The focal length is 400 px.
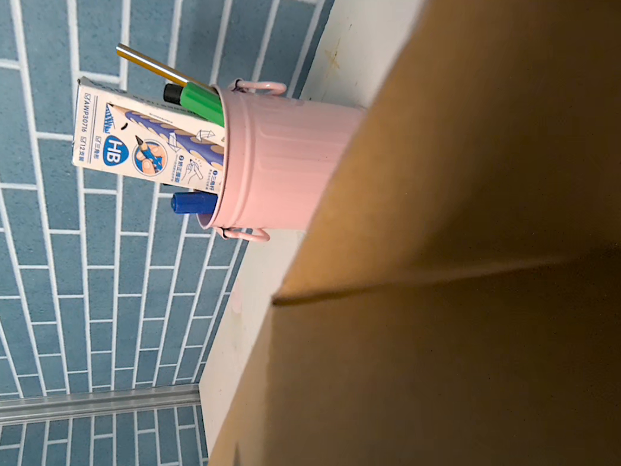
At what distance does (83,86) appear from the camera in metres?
0.227

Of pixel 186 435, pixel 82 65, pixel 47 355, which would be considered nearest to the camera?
pixel 82 65

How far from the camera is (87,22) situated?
0.316 meters

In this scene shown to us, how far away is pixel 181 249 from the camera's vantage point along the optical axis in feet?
1.760

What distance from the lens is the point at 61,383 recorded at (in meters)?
0.673

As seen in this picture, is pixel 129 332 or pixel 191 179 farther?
pixel 129 332

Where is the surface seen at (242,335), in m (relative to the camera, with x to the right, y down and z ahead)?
(-0.099, 0.140, 0.564)

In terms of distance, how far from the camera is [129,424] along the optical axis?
2.440 ft

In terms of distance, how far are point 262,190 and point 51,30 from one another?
0.229m

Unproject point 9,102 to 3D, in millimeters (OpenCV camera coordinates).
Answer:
(-275, -113, 330)

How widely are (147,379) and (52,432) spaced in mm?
201

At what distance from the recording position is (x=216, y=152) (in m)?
0.282

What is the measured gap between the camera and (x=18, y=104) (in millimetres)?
335

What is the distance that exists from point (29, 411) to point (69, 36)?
2.232ft

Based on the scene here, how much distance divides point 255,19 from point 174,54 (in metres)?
0.079

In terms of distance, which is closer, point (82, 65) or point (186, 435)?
point (82, 65)

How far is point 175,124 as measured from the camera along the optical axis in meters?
0.261

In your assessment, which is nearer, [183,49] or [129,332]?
[183,49]

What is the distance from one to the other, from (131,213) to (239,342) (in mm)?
233

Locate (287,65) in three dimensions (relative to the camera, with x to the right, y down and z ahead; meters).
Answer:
(-0.025, -0.152, 0.408)

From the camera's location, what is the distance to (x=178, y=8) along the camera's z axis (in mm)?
338

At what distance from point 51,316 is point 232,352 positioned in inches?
11.13

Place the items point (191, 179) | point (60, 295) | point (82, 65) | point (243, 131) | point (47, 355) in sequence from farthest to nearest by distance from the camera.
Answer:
point (47, 355) → point (60, 295) → point (82, 65) → point (191, 179) → point (243, 131)
